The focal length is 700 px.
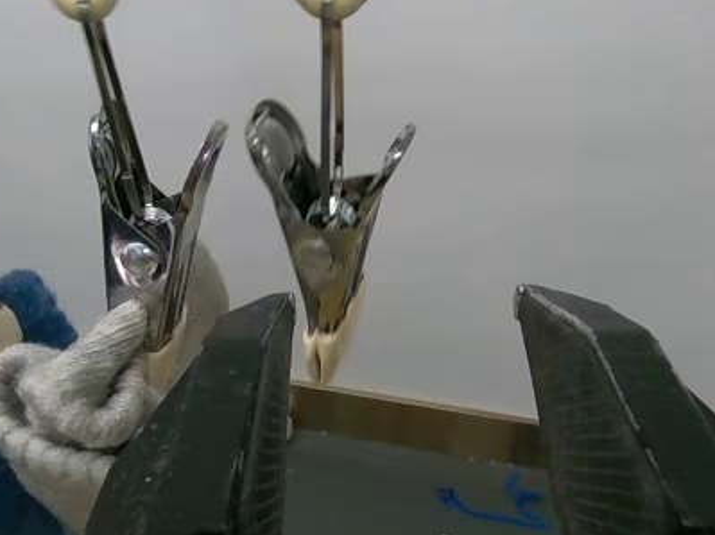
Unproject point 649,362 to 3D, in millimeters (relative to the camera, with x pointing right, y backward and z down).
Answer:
(32, -78, 10)

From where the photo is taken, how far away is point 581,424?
0.268 feet

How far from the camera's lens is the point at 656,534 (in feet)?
0.213

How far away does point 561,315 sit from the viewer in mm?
90

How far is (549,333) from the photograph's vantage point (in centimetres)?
9.5

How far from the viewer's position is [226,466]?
6.6 centimetres

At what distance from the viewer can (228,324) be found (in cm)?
8.9

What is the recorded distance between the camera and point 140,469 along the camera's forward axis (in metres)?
0.069

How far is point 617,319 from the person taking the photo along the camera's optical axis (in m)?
0.086

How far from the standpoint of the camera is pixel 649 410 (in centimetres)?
7.1
